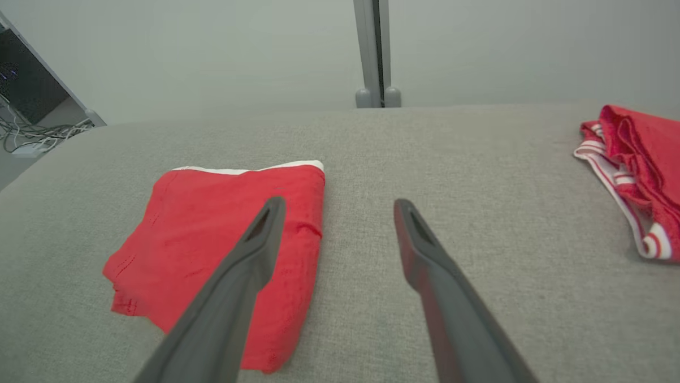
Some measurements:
How far away does point column 294, row 183 sit from the point where this was shot? Measure in inches. Tell me briefly.
About 9.6 inches.
Let me know the depth of point column 300, row 83. Measure in inches. Answer in a sentence.
Its depth is about 27.2 inches.
What's the camera depth reading for point column 57, row 271? Measure in inches. Answer in a sentence.
I'd say 11.1 inches.
depth of point column 358, row 309
Measure in inches. Answer in a sentence.
That's 8.0 inches.
Which one is farther, camera-wise: point column 108, row 233 or point column 578, row 63? Answer in a sentence.
My answer is point column 578, row 63.
Are the camera and point column 44, row 118 more than 100 inches apart?
nope
How far off is point column 578, row 63 from point column 108, row 233? Measure in inches. Tell me briefly.
Approximately 32.3 inches.
